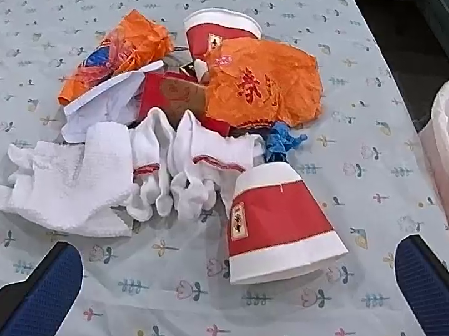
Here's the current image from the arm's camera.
[request] What gripper opening do I need for the orange wrapper at pixel (259, 85) (centimeters)? No need to be exact. Leave out the unit.
[reply] 9
[request] Find the true width of the red-and-white paper cup at pixel (281, 234). (Unit: centimeters) No need to be exact. Leave out the unit.
[reply] 8
[request] Depth reading at the red-and-white paper cup at pixel (281, 234) (centimeters)? No need to be exact. Leave out the unit.
[reply] 27
[request] How much is the distance from the red-and-white paper cup at pixel (281, 234) to the light blue patterned cloth at pixel (169, 307) (centimeters)? No need to be exact. Leave out the unit.
[reply] 10
